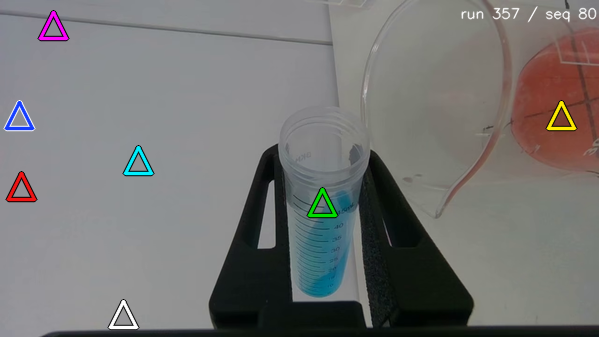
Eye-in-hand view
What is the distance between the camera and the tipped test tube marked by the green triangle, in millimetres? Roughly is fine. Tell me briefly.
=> Around 111 mm.
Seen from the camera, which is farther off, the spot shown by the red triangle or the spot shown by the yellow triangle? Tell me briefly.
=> I think the spot shown by the red triangle.
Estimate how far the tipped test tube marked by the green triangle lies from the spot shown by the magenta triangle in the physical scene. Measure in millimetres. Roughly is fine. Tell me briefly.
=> Close to 382 mm.
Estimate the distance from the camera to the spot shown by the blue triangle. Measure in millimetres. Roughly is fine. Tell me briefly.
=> About 302 mm.
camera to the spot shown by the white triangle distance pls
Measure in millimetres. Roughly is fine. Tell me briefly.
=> 301 mm.
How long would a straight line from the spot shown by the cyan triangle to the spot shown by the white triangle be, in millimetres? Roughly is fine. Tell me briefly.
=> roughly 157 mm
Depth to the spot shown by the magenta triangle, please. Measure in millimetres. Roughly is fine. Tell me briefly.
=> I'd estimate 322 mm.
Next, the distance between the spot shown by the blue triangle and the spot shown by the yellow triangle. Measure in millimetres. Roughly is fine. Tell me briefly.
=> I'd say 444 mm.
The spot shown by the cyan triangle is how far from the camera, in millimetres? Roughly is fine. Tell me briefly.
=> It's 324 mm away.
